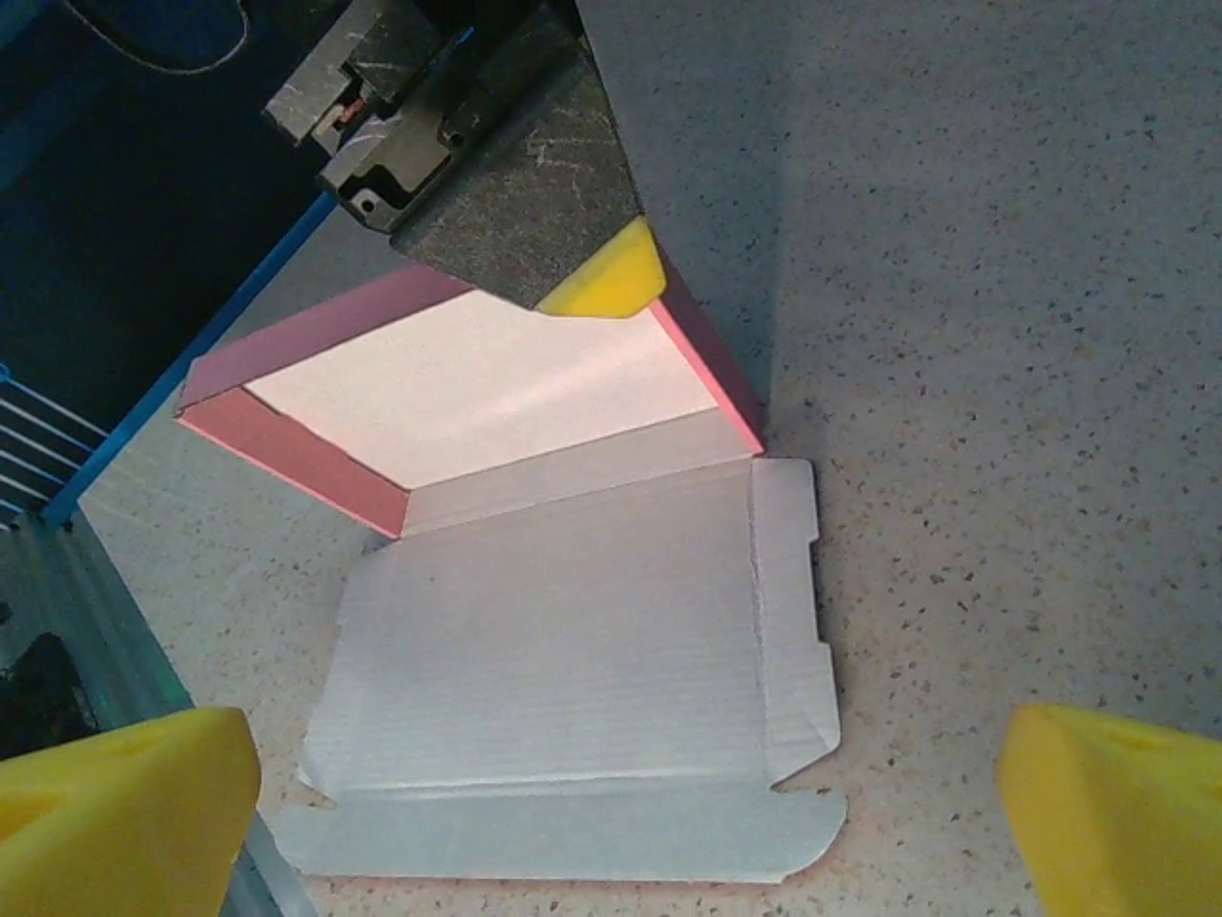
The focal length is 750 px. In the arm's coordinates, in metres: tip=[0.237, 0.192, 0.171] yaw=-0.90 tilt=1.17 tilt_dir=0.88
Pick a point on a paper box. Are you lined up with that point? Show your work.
Paper box: pixel (579, 686)
Spot straight below the gripper: (885, 905)
Gap right in the picture ≈ -0.099 m
Gap up in the picture ≈ 0.081 m
Picture right, in the arm's axes = (cos(yaw), sin(yaw)) = (cos(-0.90), sin(-0.90)) = (0.622, -0.783)
Picture up, in the arm's axes = (-sin(yaw), cos(yaw)) = (0.783, 0.622)
Move = gap right × picture right + gap up × picture up = -0.099 × (0.622, -0.783) + 0.081 × (0.783, 0.622) = (0.002, 0.128) m
Target = tip + move = (0.237, 0.192) + (0.002, 0.128) = (0.239, 0.320) m
Distance to move = √(0.002² + 0.128²) = 0.128 m
Lined up (within 0.02 m)? 0.128 ≥ 0.02, so no
